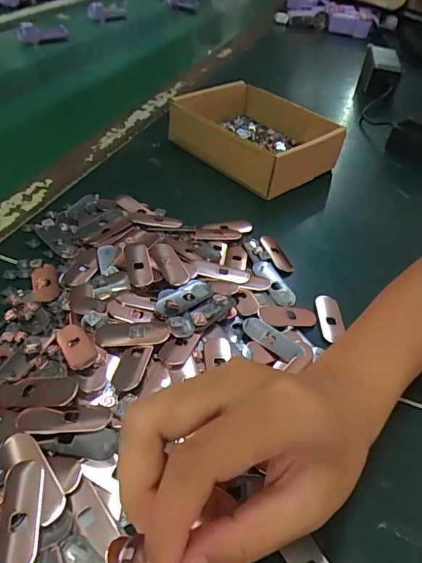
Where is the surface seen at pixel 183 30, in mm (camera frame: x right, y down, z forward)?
(-73, -653, 1164)

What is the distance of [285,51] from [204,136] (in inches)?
27.87

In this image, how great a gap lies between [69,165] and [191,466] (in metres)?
0.415

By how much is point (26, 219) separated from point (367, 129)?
1.594 ft

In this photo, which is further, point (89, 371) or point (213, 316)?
point (213, 316)

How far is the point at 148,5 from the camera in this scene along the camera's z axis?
1171 mm

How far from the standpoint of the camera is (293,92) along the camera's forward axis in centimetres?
119.2

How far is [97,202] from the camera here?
0.431 m

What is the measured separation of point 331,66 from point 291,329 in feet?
3.223

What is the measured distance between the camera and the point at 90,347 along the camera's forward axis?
0.290 metres

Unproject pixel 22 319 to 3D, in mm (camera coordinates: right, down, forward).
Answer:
(-133, 27, 316)

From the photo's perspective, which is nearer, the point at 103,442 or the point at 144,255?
the point at 103,442

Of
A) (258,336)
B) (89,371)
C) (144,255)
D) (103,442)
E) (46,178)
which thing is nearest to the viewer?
(103,442)

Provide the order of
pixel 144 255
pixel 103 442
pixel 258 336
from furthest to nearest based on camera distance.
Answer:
1. pixel 144 255
2. pixel 258 336
3. pixel 103 442

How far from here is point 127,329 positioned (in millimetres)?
304

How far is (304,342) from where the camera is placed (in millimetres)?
325

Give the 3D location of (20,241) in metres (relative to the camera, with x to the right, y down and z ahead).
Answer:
(-0.164, -0.035, 0.385)

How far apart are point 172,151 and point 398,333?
1.206 ft

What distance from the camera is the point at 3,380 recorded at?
27.3 centimetres

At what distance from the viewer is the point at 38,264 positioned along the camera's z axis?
364mm

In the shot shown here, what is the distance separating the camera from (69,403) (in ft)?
0.851

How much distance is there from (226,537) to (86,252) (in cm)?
26.9

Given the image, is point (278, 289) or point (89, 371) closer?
point (89, 371)
